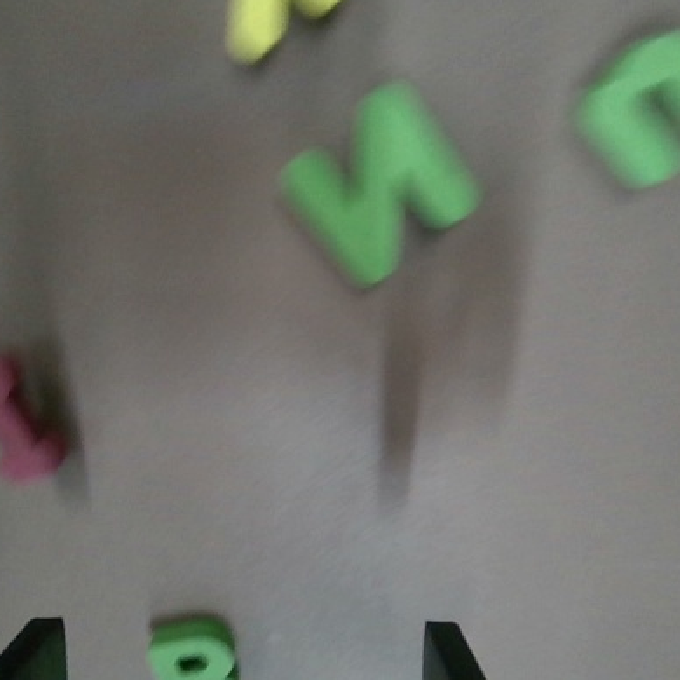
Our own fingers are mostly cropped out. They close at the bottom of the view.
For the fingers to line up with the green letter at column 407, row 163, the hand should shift 35mm to the right.
